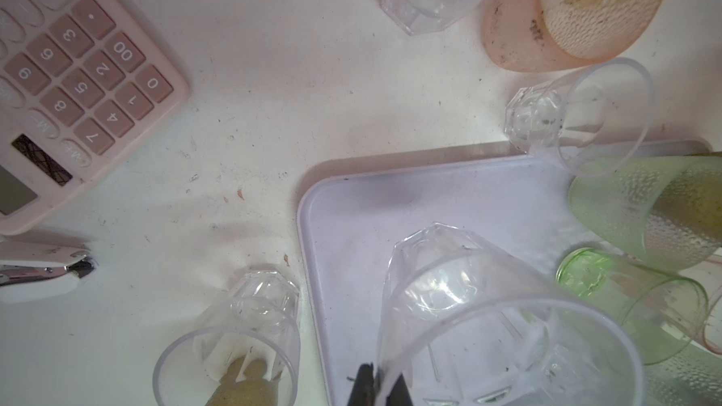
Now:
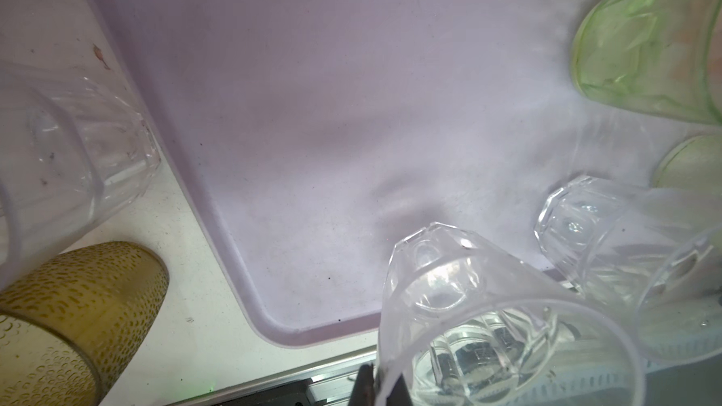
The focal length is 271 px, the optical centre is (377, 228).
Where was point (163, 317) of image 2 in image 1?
out of view
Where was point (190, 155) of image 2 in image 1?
[323, 314]
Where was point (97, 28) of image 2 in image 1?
[291, 247]
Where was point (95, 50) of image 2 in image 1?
[286, 257]
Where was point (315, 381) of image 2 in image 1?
out of view
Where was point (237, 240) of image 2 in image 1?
[336, 363]
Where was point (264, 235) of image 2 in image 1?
[354, 361]
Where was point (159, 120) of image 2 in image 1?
[313, 298]
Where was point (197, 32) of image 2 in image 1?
[348, 254]
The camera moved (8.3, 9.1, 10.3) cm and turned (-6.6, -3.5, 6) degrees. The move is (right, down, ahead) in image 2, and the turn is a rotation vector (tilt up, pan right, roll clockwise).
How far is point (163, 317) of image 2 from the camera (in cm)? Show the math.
In image 1: out of view, so can't triangulate
Estimated depth ~ 20.7 cm
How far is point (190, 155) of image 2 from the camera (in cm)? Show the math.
In image 1: (323, 314)
Lens distortion: small
With the camera's turn undone = (323, 314) rotated by (6.6, 3.5, -6) degrees = (349, 284)
Shift in x = 349 - 190 = 159 px
Pixels from centre = 349 - 377 = -28 px
Depth = (focal length * move right - pixels from centre * move ahead) / shift = (271 * 8.3 - (-28) * 10.3) / 159 = (2249.3 - (-288.4)) / 159 = 2537.7 / 159 = 16.0 cm
